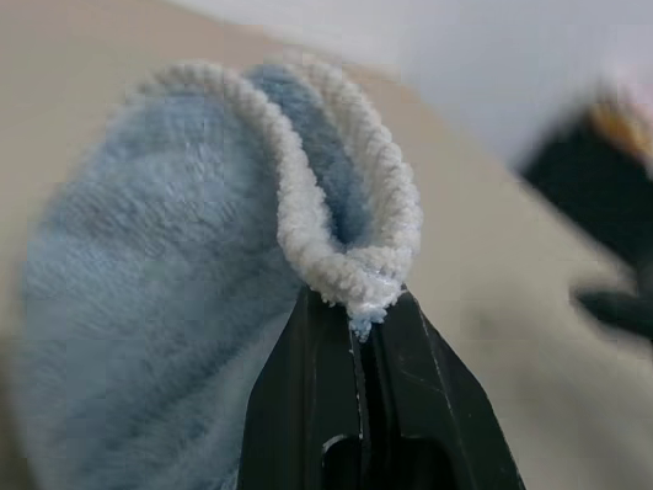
The distance from the camera to the spot at x=314, y=225 is 9 centimetres.
Measured in 3D, the distance from the spot at x=169, y=240 to the spot at x=426, y=344 is 7 centimetres.
The additional distance from the camera to the spot at x=121, y=344, beyond the spot at x=426, y=344, is 4 centimetres.
Looking at the spot at x=148, y=198 and the spot at x=310, y=304, what sits nearer the lens is the spot at x=310, y=304.
From where the picture was taken, the spot at x=169, y=240 is about 12 centimetres away.
The depth at the spot at x=102, y=257 is 12 centimetres.
Straight-line distance, the spot at x=121, y=344 to the spot at x=314, y=225: 6 centimetres.
The direct distance between the spot at x=310, y=304 and the spot at x=148, y=198 works out to 6 centimetres.
